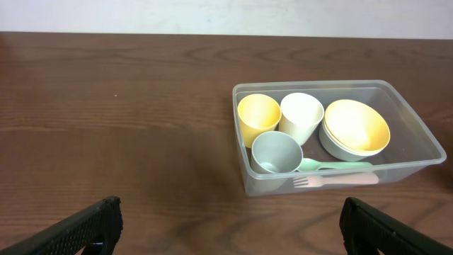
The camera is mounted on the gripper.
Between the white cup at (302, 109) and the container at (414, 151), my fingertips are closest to the white cup.
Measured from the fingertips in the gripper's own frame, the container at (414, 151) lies 31.4 cm to the right, 13.3 cm down and 25.7 cm forward.
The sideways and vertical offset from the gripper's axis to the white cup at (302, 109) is 13.4 cm to the right and 8.1 cm down.
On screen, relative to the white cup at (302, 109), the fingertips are lower.
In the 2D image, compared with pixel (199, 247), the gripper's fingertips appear higher.
